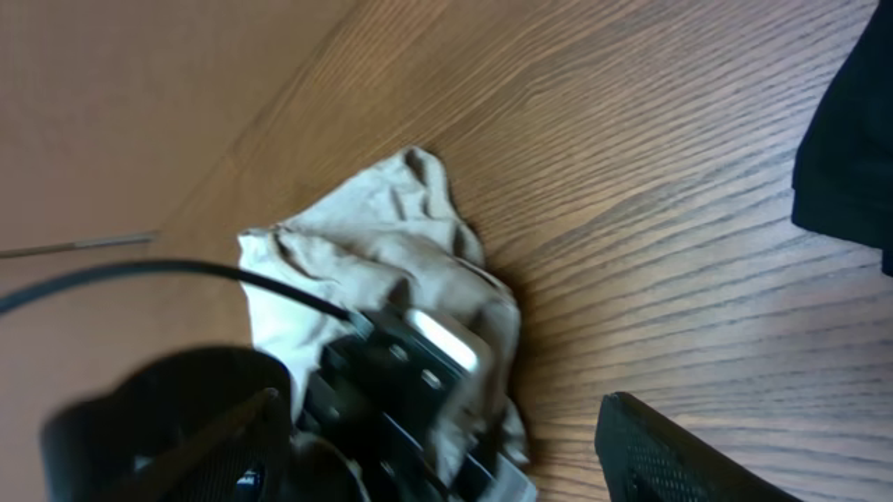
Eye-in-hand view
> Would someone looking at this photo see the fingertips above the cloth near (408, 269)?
no
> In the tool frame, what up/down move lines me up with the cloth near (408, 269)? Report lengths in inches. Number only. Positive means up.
-2.6
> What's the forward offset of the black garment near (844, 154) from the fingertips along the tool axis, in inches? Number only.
4.0
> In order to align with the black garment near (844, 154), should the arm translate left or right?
right
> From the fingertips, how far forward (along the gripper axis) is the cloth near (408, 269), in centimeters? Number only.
19.5
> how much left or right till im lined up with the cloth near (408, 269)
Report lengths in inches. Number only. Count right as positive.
-0.9
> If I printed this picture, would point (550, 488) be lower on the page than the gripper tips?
yes
